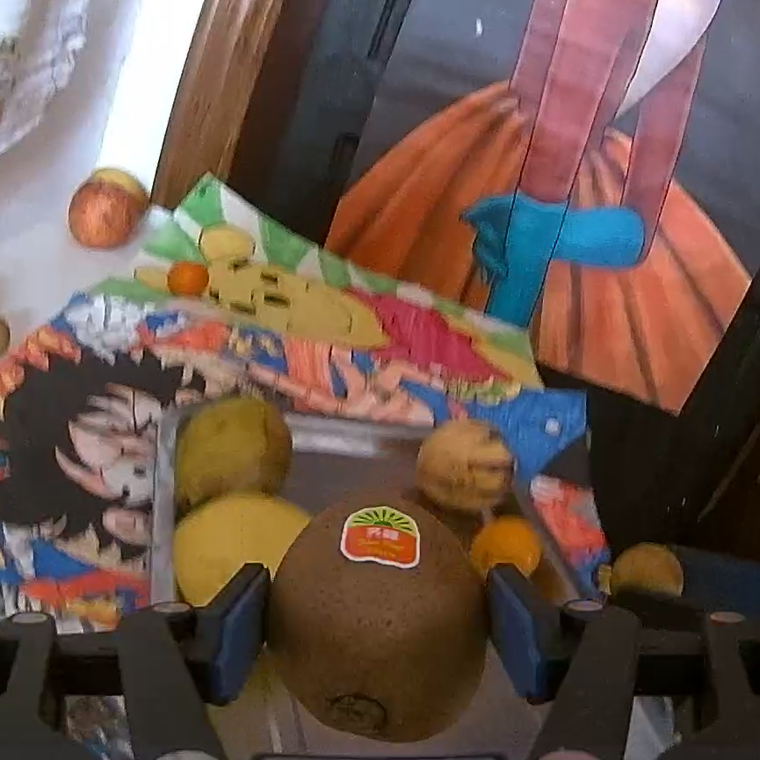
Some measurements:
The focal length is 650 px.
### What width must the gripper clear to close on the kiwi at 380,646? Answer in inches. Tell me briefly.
The width of the kiwi at 380,646 is 1.8 inches.

